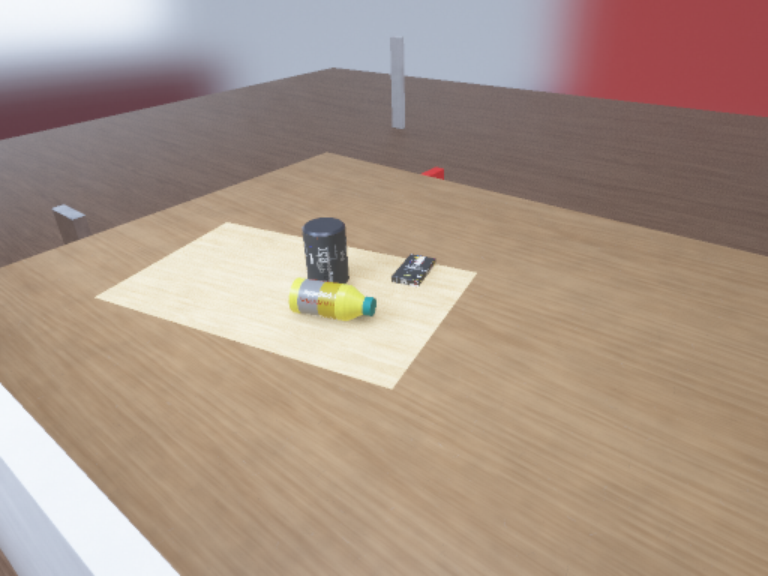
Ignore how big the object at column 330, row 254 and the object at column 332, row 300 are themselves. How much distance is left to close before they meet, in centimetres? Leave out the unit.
4

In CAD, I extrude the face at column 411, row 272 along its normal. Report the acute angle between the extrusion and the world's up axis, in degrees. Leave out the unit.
1

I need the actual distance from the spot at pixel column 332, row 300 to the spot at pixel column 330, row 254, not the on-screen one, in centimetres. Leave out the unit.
11

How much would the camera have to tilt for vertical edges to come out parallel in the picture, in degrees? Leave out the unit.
31

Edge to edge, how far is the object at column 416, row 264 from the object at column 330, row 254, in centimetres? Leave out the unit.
8

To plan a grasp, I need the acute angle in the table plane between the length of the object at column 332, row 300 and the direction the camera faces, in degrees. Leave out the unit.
70

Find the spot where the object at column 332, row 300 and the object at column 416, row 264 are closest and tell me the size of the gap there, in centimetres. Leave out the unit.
10

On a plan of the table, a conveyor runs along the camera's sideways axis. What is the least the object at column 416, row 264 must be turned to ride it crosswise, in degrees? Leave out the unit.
25

